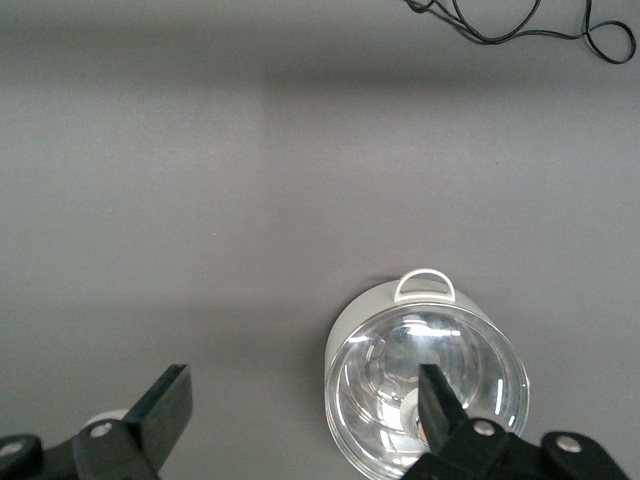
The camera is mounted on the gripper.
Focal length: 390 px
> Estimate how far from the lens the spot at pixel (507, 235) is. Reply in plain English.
The distance between the lens and the spot at pixel (507, 235) is 56.1 centimetres.
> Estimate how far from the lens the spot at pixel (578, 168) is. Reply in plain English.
The distance between the lens and the spot at pixel (578, 168) is 54.6 centimetres.
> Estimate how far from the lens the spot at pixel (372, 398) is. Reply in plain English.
The distance between the lens and the spot at pixel (372, 398) is 55.4 centimetres.
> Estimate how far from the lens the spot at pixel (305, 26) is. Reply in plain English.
The distance between the lens and the spot at pixel (305, 26) is 53.9 centimetres.
